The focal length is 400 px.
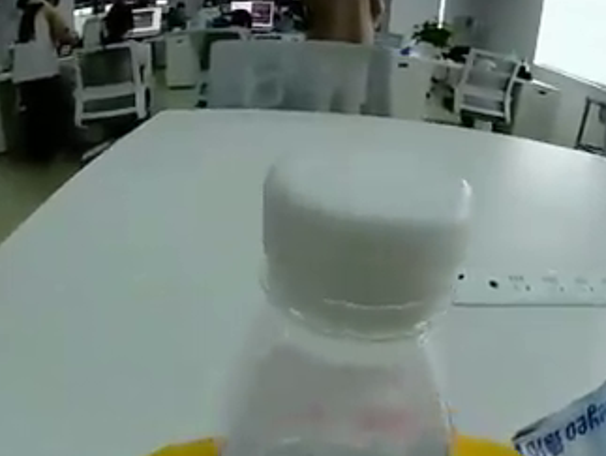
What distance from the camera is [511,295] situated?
30.8cm

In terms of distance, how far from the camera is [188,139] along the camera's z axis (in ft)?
2.090

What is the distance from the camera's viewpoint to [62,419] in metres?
0.188

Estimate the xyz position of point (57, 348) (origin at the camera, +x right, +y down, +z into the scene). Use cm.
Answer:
(-18.0, 8.1, 23.7)

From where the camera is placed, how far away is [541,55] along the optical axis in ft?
10.975

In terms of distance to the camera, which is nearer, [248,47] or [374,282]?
[374,282]

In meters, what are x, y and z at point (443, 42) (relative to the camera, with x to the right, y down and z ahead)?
(1.187, -1.656, 3.051)

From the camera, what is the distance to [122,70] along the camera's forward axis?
221.4 cm

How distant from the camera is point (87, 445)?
0.577ft

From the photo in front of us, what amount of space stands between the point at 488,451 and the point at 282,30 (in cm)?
326.9

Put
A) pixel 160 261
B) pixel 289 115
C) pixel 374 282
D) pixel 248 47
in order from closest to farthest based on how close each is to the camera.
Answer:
pixel 374 282
pixel 160 261
pixel 289 115
pixel 248 47

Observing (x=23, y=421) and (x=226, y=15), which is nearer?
(x=23, y=421)

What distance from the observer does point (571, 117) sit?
108.52 inches

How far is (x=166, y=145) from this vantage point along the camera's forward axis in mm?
610

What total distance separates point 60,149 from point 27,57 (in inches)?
36.77

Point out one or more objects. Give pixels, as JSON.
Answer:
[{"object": "clear plastic bottle", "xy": [342, 383]}]

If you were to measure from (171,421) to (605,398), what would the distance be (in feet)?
0.882

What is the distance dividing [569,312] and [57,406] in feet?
1.329
